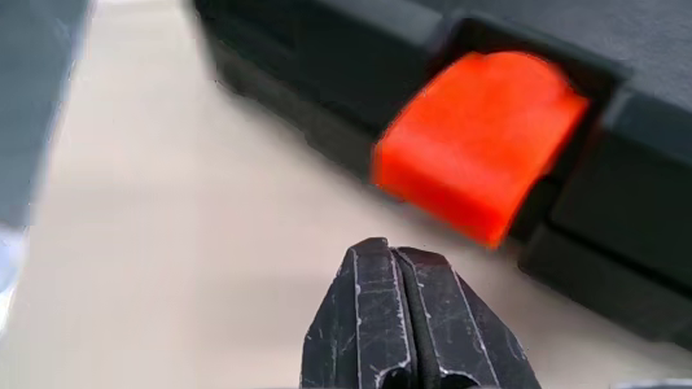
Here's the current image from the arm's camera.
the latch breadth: 2.9 cm
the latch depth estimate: 9.0 cm
